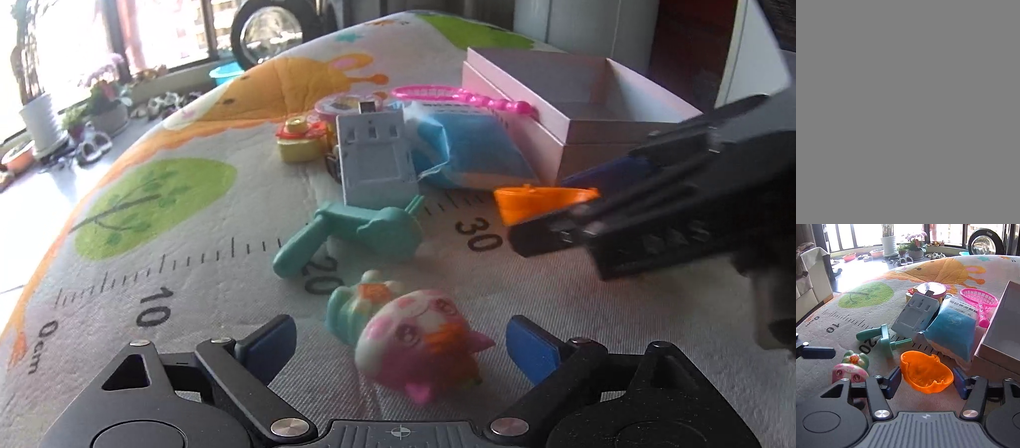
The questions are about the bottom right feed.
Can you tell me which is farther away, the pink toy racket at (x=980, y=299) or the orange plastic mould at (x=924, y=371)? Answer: The pink toy racket.
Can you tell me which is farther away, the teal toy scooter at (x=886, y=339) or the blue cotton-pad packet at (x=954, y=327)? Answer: The teal toy scooter.
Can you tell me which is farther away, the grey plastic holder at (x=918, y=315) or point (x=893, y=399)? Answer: The grey plastic holder at (x=918, y=315).
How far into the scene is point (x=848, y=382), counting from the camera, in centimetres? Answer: 8.3 cm.
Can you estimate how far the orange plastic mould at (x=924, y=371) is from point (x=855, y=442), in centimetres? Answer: 9.4 cm.
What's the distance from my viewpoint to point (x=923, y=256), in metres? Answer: 2.272 m.
